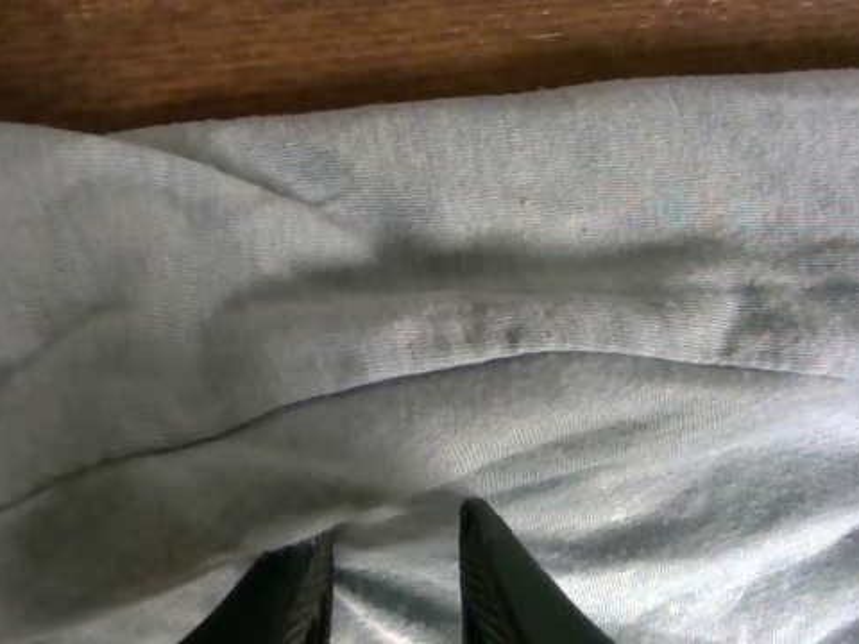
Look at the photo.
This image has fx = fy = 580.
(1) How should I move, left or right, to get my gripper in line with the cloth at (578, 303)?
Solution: right
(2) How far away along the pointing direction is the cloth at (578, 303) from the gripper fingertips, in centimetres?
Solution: about 0.8 cm
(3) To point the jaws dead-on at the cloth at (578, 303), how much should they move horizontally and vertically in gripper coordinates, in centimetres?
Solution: right by 2.7 cm, up by 3.7 cm
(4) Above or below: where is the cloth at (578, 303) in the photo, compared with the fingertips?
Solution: above
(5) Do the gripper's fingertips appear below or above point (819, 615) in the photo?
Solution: above
